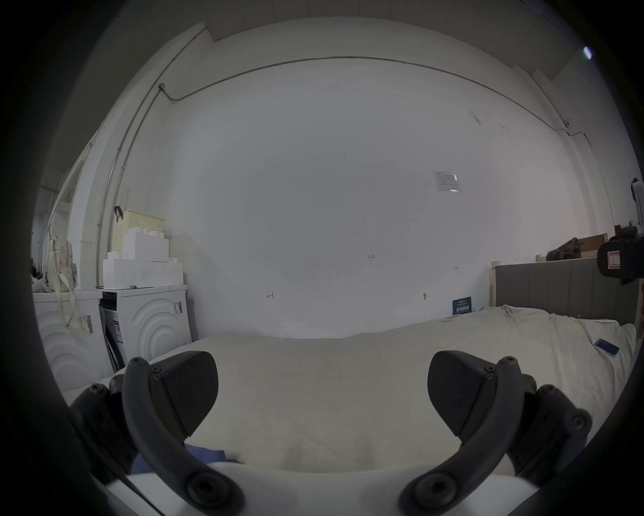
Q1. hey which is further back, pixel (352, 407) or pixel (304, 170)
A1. pixel (304, 170)

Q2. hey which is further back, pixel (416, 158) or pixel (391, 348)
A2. pixel (416, 158)

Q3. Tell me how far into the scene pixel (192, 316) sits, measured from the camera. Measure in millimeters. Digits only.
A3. 1166

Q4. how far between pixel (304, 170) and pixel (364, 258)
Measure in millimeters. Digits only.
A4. 704

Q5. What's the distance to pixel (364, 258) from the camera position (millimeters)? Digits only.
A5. 1126

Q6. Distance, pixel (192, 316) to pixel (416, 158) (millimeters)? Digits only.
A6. 2024

